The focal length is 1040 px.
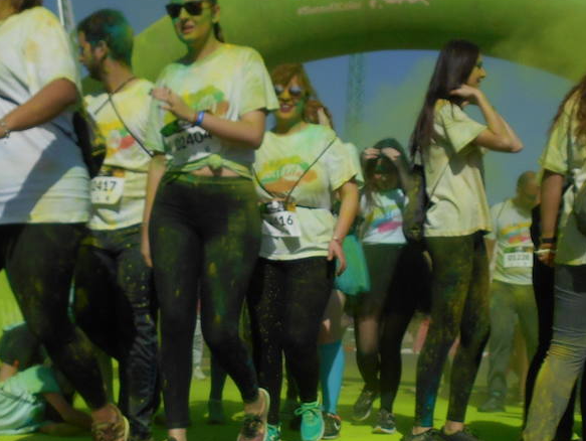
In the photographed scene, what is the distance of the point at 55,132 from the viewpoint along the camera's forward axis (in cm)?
372

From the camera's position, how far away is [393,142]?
593cm

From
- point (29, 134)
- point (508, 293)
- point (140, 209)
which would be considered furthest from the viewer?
point (508, 293)

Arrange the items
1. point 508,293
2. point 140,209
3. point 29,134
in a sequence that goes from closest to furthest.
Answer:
1. point 29,134
2. point 140,209
3. point 508,293

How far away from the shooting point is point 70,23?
16.0 ft

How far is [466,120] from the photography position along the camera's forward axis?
4.94 m

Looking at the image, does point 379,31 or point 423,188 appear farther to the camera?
point 379,31

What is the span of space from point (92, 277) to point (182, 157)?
37.8 inches

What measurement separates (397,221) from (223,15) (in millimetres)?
3699

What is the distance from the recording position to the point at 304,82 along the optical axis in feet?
17.4

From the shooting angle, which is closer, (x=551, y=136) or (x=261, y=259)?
(x=551, y=136)

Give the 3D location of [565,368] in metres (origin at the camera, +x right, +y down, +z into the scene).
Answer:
(1.01, 0.55, 3.91)

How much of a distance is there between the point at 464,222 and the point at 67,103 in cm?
205

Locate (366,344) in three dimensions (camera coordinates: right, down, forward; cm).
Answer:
(43, 73, 610)

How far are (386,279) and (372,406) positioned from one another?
47.5 inches

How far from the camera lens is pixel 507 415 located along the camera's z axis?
23.5 ft

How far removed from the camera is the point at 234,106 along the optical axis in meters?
4.08

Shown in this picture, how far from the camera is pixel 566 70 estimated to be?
854 cm

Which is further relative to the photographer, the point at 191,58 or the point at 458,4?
the point at 458,4

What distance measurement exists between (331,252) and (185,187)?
3.41ft

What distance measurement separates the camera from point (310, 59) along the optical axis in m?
9.33

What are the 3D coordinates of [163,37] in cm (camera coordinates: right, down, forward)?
(-109, -151, 887)

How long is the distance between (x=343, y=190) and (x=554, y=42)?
3837 millimetres
